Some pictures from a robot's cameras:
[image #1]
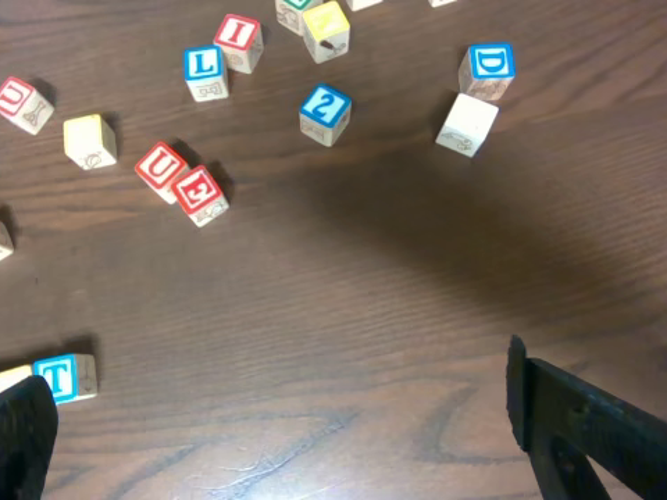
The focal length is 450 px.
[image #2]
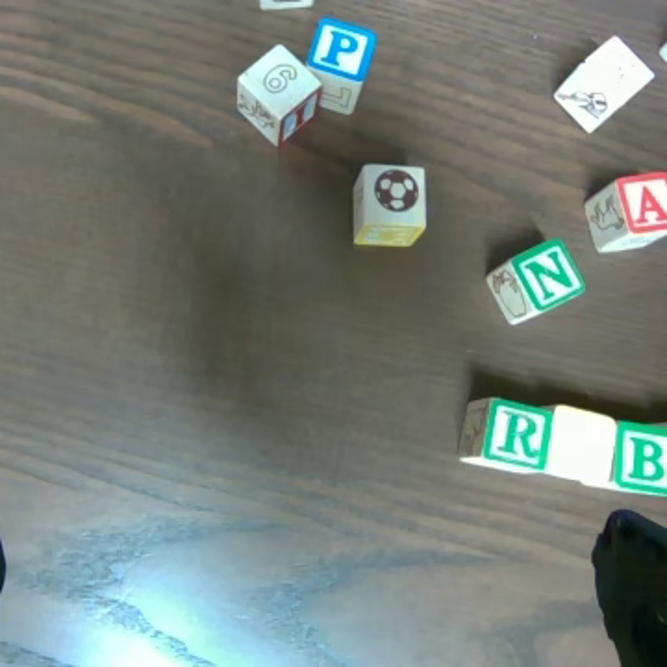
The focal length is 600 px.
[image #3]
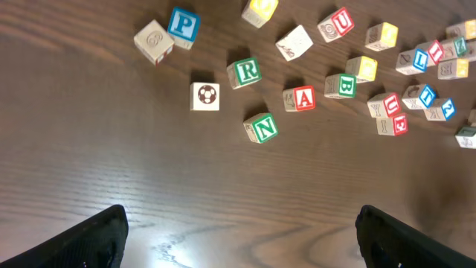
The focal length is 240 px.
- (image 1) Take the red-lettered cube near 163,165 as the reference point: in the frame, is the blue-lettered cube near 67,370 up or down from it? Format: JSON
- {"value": "down"}
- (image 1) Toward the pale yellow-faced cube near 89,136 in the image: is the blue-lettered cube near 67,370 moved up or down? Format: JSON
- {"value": "up"}
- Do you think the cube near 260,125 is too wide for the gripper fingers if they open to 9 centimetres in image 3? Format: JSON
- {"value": false}
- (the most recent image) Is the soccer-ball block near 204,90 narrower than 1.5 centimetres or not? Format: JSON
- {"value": false}
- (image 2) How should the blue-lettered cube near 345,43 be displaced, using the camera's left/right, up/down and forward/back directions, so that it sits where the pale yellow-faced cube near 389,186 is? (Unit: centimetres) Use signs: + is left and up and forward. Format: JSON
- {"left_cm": -2.0, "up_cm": -7.4, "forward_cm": -1.3}
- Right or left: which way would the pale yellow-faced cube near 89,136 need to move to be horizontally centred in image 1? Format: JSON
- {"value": "right"}
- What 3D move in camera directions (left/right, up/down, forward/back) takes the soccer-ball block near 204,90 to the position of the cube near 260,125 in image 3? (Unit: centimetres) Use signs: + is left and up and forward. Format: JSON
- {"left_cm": -6.6, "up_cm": -3.8, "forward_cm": 2.6}
